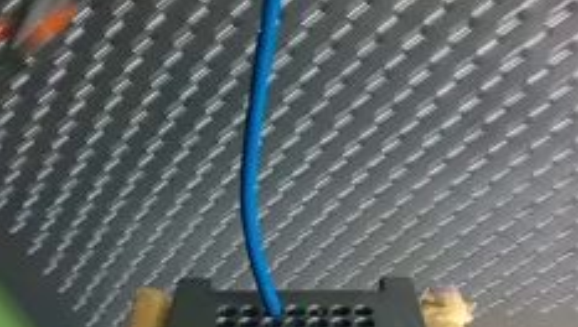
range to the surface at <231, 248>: 0.44 m.
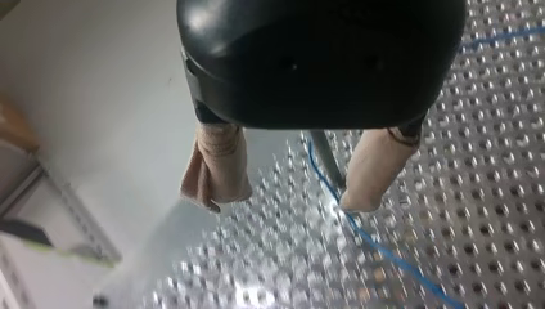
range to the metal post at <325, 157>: 0.31 m.
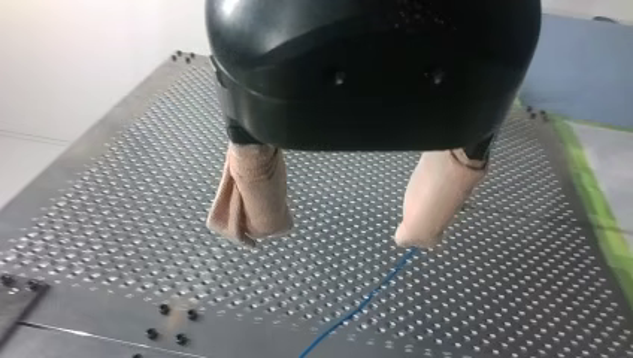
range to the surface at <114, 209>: 0.59 m.
